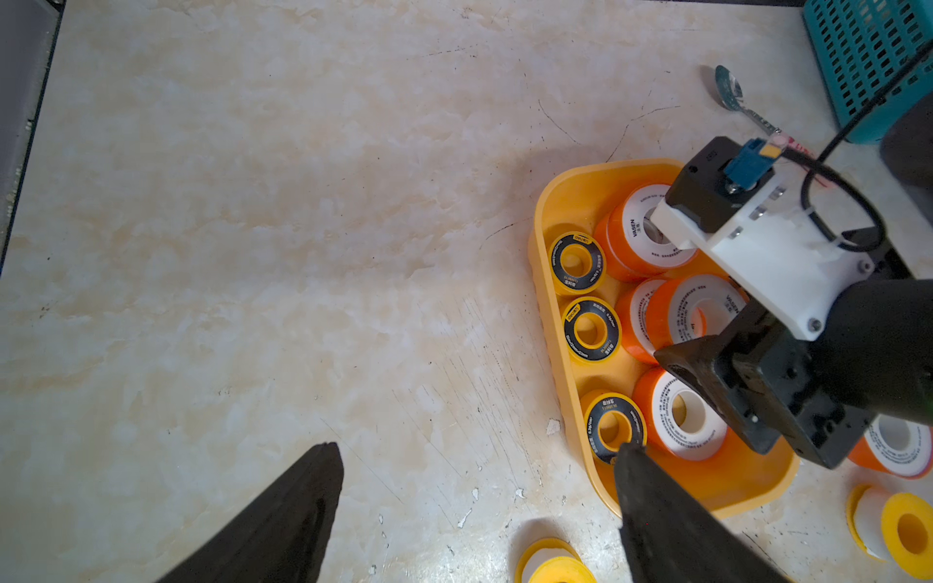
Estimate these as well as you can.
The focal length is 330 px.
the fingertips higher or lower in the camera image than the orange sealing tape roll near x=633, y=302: lower
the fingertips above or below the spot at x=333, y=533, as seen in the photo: above
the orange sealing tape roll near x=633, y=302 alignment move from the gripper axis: 13.7 centimetres to the right / 5.0 centimetres down
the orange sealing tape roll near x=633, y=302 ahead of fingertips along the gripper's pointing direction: 17.4 centimetres
